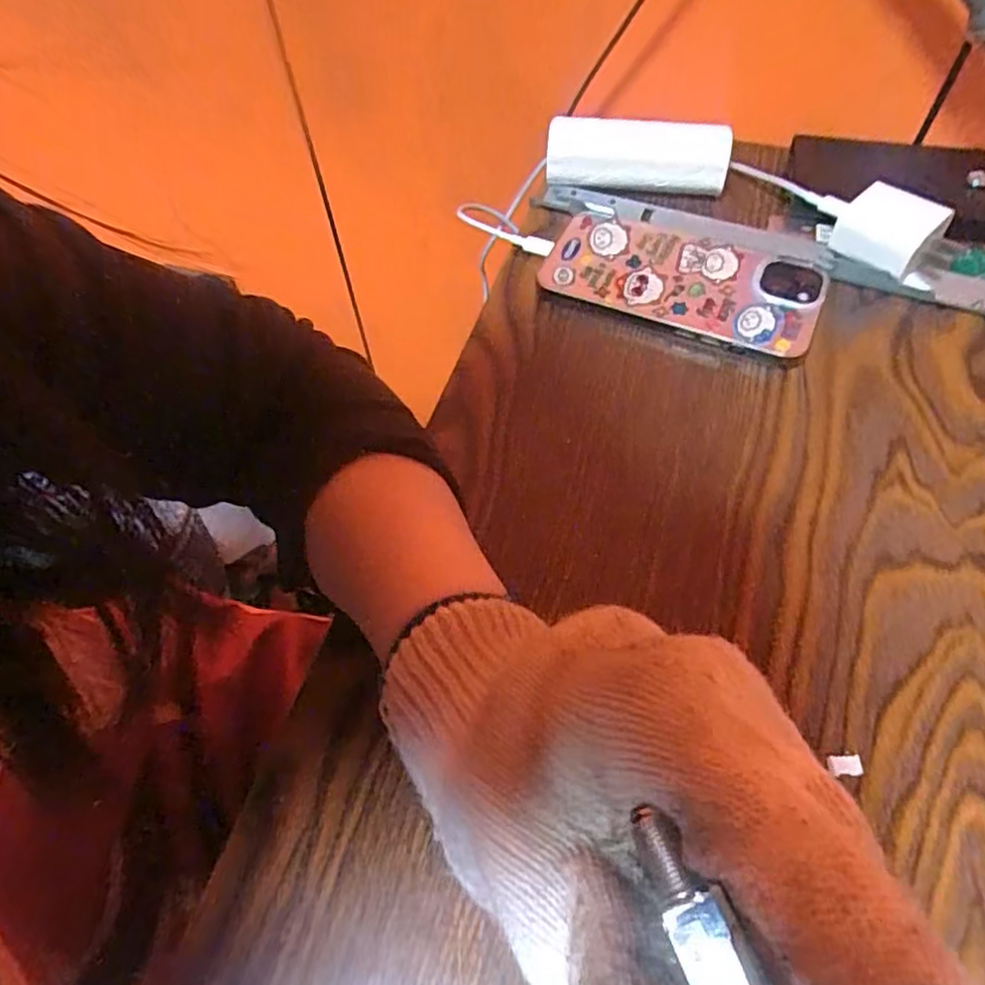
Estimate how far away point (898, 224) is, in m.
0.332
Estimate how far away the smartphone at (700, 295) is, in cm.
35.0
